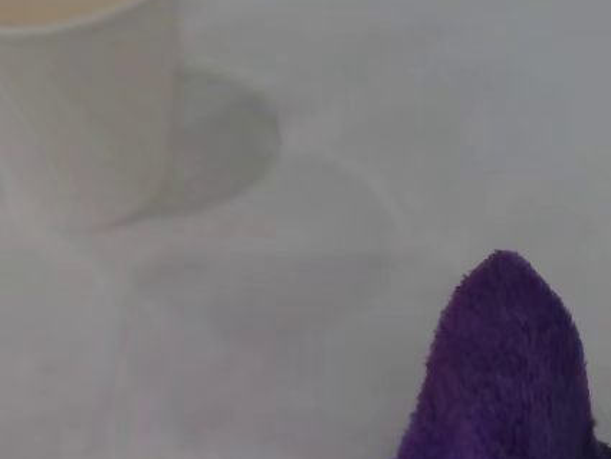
The distance from the cup at pixel column 53, row 42 to the spot at column 357, row 71 is 13.9 centimeters.
Measured from the camera, the spot at column 200, row 236 sits behind the cup at pixel column 53, row 42 by 6.2 centimeters.
Looking through the camera, the spot at column 124, row 432 is about 22.1 centimeters away.
